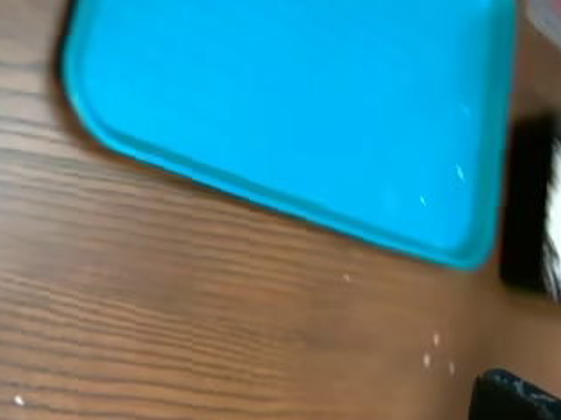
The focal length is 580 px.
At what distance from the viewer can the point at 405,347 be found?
489 millimetres

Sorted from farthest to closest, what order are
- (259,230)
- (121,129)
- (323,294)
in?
1. (323,294)
2. (259,230)
3. (121,129)

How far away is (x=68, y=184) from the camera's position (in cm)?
30.4

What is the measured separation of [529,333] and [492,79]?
25.2 cm

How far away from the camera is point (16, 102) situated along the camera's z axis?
0.940 feet

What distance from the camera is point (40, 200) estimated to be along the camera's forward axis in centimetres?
29.4

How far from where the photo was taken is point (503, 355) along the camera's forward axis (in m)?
0.581

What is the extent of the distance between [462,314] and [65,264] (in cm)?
36.9

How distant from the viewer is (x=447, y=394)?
1.717 ft

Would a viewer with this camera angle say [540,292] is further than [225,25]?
Yes

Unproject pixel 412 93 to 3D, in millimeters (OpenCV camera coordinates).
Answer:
(108, -98, 503)

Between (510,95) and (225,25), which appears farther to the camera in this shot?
(510,95)

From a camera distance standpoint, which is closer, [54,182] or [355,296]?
[54,182]

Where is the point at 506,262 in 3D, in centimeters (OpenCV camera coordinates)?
(20.9, 4.9, 58.2)

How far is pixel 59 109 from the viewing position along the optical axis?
0.302 metres

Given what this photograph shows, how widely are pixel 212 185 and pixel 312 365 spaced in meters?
0.154

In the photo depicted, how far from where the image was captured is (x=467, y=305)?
547 mm

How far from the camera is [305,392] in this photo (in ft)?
1.362

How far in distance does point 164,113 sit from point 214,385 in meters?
0.172

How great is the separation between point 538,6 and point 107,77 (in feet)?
1.648

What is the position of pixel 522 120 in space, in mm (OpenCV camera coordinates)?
(241, -92, 622)

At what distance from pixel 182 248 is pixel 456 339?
0.959 feet

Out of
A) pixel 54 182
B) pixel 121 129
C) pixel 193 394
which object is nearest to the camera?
pixel 54 182
